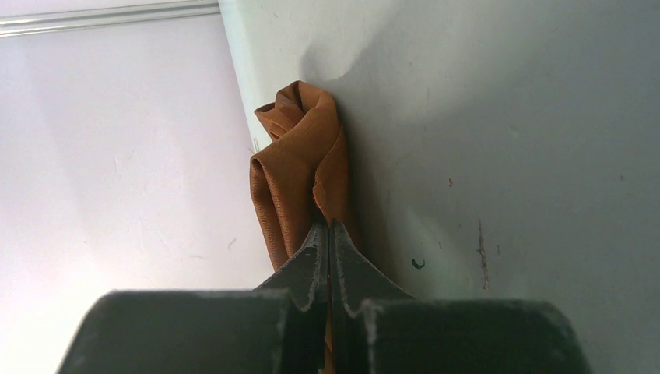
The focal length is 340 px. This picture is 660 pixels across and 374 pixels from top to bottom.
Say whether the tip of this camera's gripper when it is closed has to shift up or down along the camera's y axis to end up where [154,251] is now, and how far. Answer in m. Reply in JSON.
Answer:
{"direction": "down", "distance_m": 0.150}

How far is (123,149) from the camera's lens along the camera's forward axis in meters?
0.830

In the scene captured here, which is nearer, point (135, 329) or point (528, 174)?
point (135, 329)

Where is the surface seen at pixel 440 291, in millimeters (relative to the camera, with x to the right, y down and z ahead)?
(43, 42, 135)

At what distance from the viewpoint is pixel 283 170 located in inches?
5.89

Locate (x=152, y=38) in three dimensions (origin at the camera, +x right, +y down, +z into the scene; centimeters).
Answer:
(-45.0, -37.2, 83.2)

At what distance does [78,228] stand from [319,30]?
2.924 ft

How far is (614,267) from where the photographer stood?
6.7 centimetres

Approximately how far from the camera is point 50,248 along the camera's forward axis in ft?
2.617

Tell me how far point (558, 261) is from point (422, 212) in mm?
58

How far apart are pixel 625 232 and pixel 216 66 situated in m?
0.952

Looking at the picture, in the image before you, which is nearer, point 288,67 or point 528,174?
point 528,174

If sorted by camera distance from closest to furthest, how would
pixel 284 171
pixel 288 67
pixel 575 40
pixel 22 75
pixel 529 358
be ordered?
pixel 529 358 → pixel 575 40 → pixel 284 171 → pixel 288 67 → pixel 22 75

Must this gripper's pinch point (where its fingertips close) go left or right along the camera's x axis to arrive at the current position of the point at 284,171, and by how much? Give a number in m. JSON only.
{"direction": "left", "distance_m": 0.020}

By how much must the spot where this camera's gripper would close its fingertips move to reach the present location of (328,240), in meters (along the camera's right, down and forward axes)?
(0.000, 0.002, -0.030)

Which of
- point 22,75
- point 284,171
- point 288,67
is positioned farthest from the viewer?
point 22,75

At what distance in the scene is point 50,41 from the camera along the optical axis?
769 mm

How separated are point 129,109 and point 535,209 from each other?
3.120 ft

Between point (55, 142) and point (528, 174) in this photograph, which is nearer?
point (528, 174)

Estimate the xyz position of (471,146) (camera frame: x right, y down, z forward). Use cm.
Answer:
(4.1, -1.2, 9.9)

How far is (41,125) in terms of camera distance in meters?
0.775

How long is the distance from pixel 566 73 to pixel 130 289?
1016mm

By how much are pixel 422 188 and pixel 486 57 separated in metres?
0.056

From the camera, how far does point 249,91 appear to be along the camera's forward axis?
2.023 ft

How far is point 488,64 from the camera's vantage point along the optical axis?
0.279 ft

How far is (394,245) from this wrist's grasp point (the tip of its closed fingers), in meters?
0.039

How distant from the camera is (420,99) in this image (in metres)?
0.117
